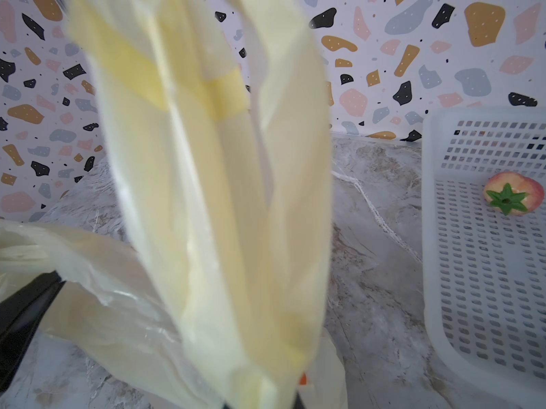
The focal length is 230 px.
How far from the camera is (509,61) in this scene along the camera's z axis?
0.359 m

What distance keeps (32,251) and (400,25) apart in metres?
0.535

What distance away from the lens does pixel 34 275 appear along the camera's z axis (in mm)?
167

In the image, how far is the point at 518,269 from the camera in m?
0.311

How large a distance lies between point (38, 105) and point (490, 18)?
0.925 metres

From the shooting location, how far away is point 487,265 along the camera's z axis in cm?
31.9

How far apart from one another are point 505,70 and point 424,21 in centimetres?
14.6

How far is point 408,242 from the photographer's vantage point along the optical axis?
1.186 ft

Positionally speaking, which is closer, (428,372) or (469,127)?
(428,372)

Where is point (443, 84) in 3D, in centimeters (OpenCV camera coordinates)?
(29.8, -19.8, 41.1)

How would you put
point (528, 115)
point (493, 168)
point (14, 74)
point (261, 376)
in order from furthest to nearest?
point (14, 74) → point (493, 168) → point (528, 115) → point (261, 376)

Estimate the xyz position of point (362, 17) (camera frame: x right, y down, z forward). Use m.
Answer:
(0.148, -0.293, 0.384)

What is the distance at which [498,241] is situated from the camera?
335 millimetres

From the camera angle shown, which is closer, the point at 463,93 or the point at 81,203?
the point at 463,93

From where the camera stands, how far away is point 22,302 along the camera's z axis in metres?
0.140

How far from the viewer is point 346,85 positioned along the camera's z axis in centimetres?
47.5

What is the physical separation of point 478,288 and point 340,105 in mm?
386
